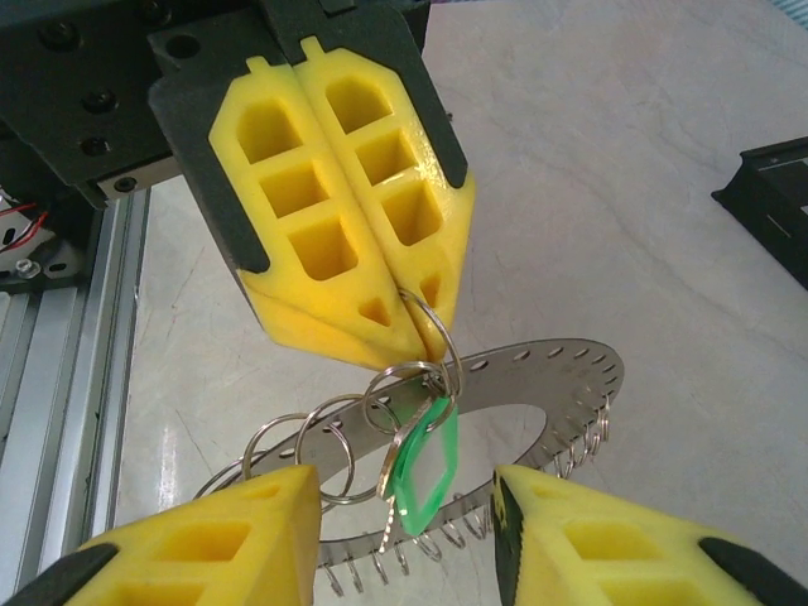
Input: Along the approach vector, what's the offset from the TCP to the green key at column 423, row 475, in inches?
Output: 0.5 inches
